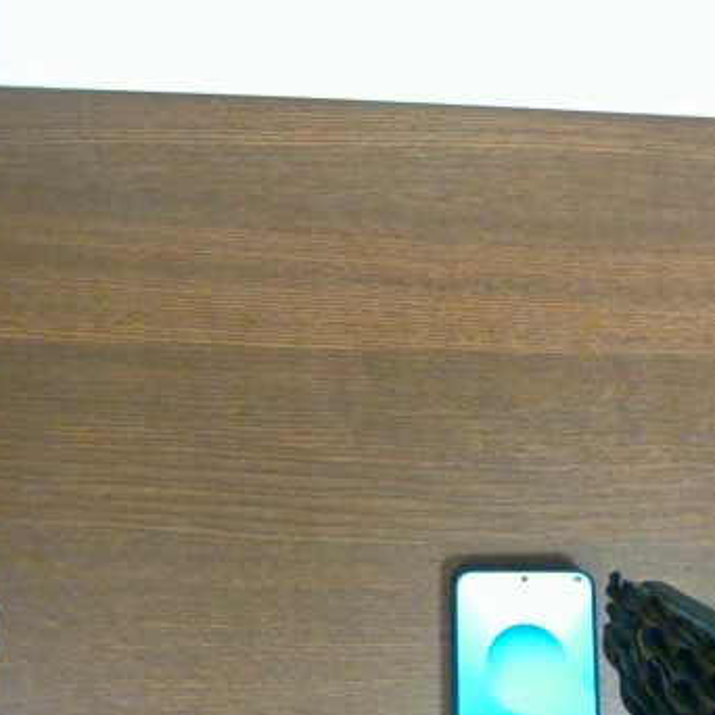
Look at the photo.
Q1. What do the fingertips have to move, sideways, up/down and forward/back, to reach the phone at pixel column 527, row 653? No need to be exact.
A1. The move is 11 centimeters to the right, 21 centimeters down and 18 centimeters forward.

